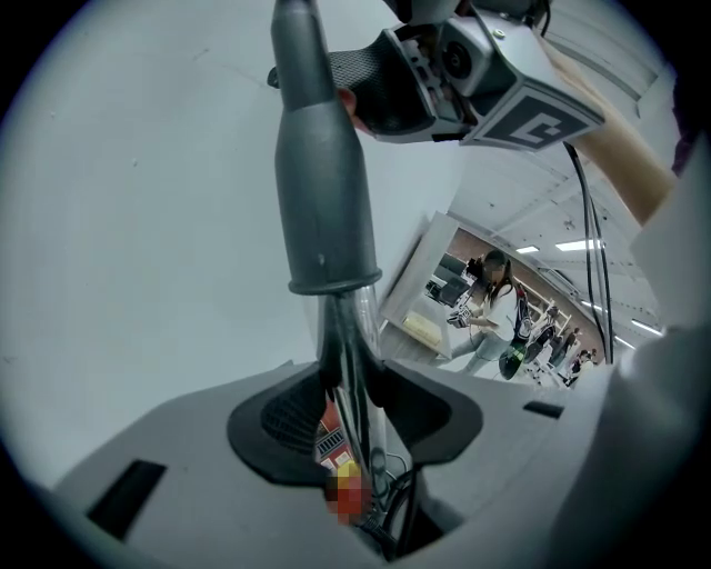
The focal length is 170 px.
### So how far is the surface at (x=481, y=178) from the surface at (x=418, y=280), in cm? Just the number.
329.4

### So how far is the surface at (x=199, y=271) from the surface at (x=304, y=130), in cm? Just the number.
18.8

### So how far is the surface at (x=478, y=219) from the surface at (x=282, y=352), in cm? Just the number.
612.1

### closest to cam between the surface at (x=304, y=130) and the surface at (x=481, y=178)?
surface at (x=304, y=130)

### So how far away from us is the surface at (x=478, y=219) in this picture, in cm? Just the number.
442.0

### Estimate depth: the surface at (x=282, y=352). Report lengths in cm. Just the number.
38.9

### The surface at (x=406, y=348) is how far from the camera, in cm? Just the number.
93.7

